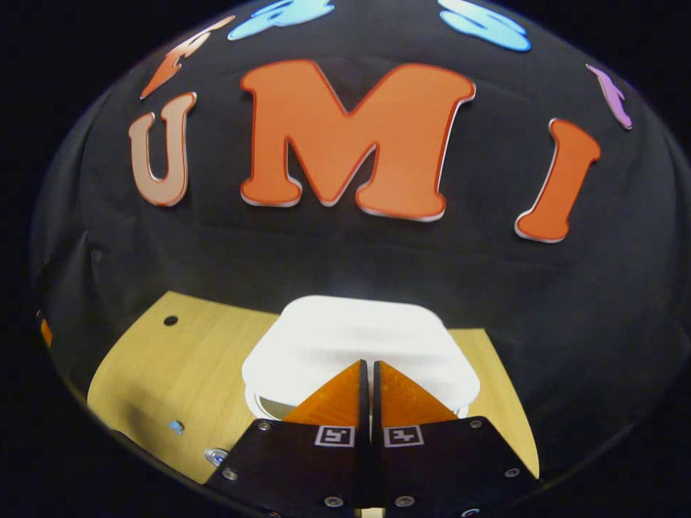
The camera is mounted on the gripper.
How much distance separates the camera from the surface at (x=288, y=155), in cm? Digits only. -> 31.3
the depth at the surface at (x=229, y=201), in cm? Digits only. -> 37.9
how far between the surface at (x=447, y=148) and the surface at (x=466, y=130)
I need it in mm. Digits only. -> 48
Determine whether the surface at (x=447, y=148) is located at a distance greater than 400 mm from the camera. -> no
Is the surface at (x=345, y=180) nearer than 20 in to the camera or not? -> yes
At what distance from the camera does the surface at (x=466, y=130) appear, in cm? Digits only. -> 25.5
